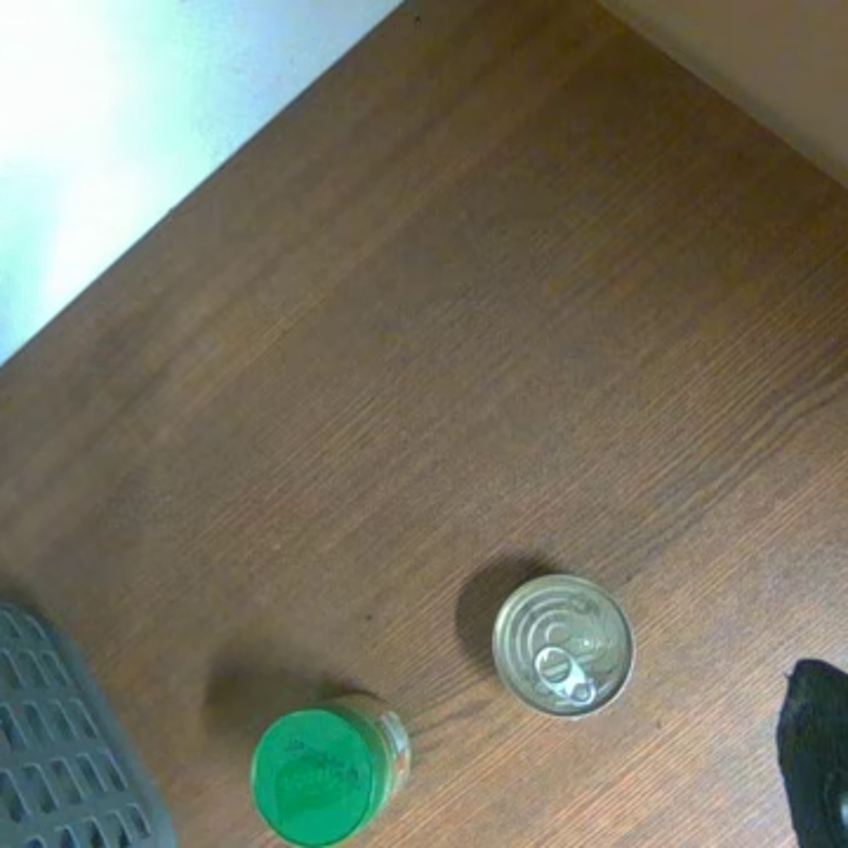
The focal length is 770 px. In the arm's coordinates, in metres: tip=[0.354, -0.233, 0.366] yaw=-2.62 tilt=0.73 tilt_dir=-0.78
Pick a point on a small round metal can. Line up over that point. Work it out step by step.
Small round metal can: at (564, 634)
Spot straight below the gripper: (538, 647)
Gap right in the image ≈ 0.014 m
Gap up in the image ≈ 0.006 m
Image right, in the arm's axes = (cos(yaw), sin(yaw)) = (cos(-2.62), sin(-2.62)) = (-0.867, -0.498)
Image up, in the arm's axes = (-sin(yaw), cos(yaw)) = (0.498, -0.867)
Move = gap right × image right + gap up × image up = 0.014 × (-0.867, -0.498) + 0.006 × (0.498, -0.867) = (-0.009, -0.012) m
Target = tip + move = (0.354, -0.233) + (-0.009, -0.012) = (0.345, -0.245) m
Distance to move = √((-0.009)² + (-0.012)²) = 0.015 m
Already lined up (within 0.02 m)? 0.015 < 0.02, so yes
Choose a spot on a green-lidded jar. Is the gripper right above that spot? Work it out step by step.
Green-lidded jar: at (333, 757)
Spot straight below the gripper: (538, 647)
Gap right in the image ≈ -0.100 m
Gap up in the image ≈ -0.053 m
Image right, in the arm's axes = (cos(yaw), sin(yaw)) = (cos(-2.62), sin(-2.62)) = (-0.867, -0.498)
Image up, in the arm's axes = (-sin(yaw), cos(yaw)) = (0.498, -0.867)
Move = gap right × image right + gap up × image up = -0.100 × (-0.867, -0.498) + (-0.053) × (0.498, -0.867) = (0.060, 0.096) m
Target = tip + move = (0.354, -0.233) + (0.060, 0.096) = (0.414, -0.137) m
Distance to move = √(0.060² + 0.096²) = 0.113 m
Lined up (within 0.02 m)? 0.113 ≥ 0.02, so no
